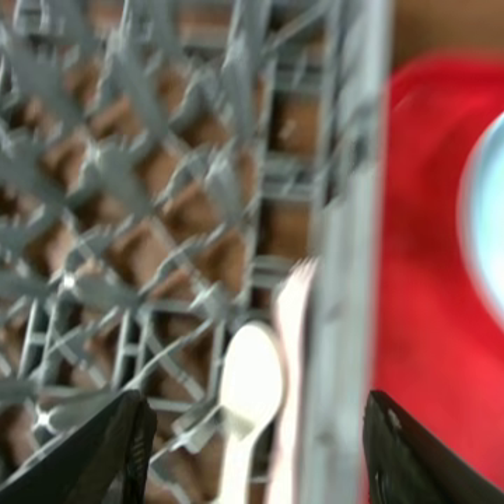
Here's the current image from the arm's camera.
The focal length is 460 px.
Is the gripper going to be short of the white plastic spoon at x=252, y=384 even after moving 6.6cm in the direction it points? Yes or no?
yes

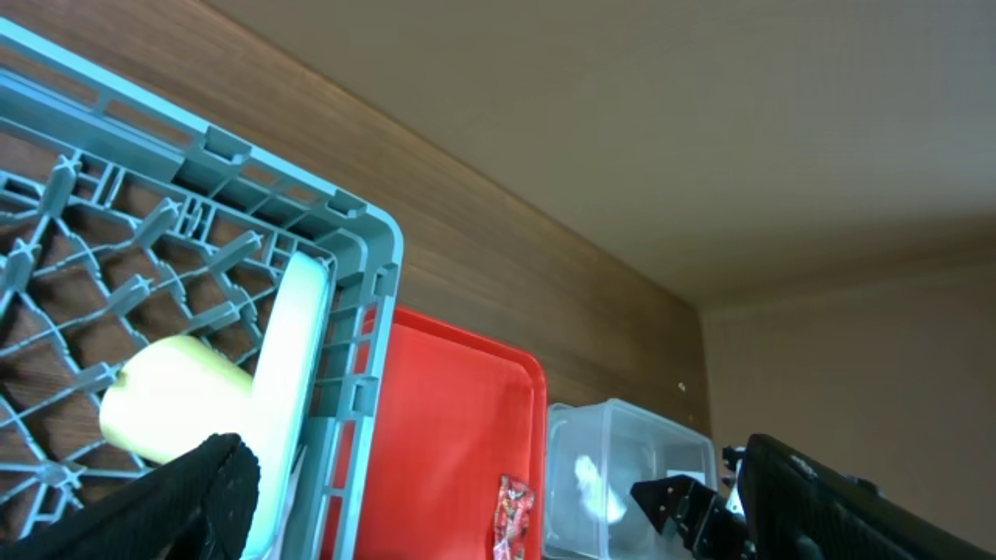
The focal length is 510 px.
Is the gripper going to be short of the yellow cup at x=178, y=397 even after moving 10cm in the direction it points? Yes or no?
yes

